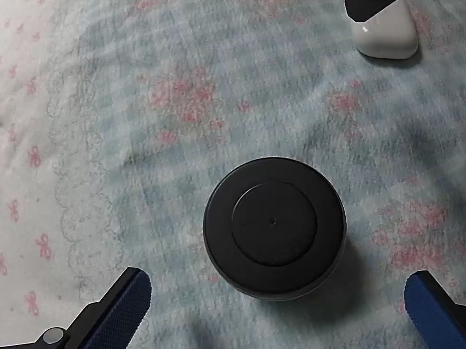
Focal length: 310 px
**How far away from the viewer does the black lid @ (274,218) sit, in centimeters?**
10.5

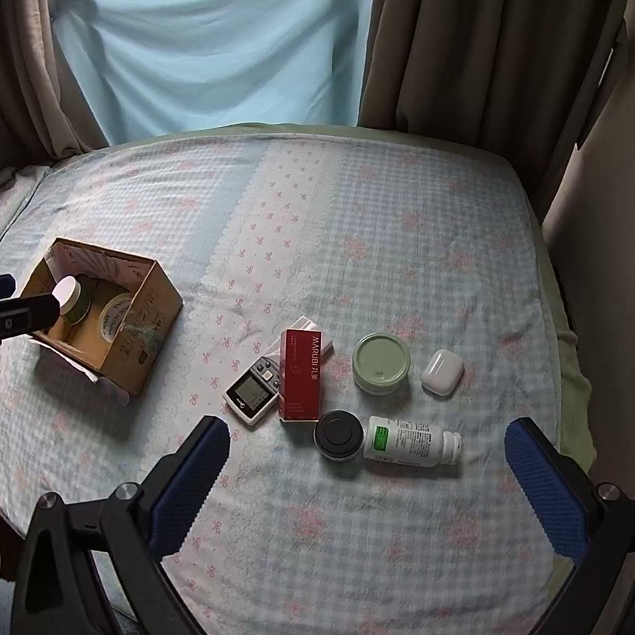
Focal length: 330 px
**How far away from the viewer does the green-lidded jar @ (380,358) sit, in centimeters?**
39.1

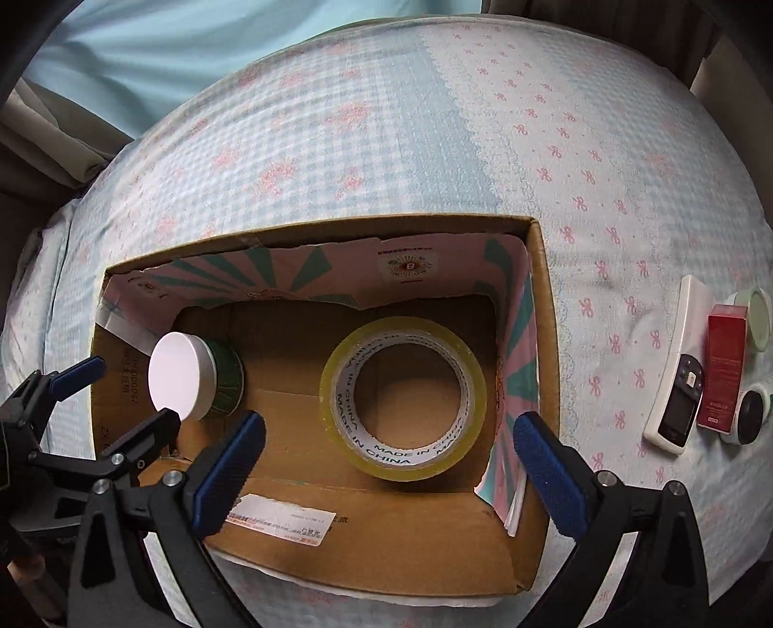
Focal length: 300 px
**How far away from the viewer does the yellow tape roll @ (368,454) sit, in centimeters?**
16.3

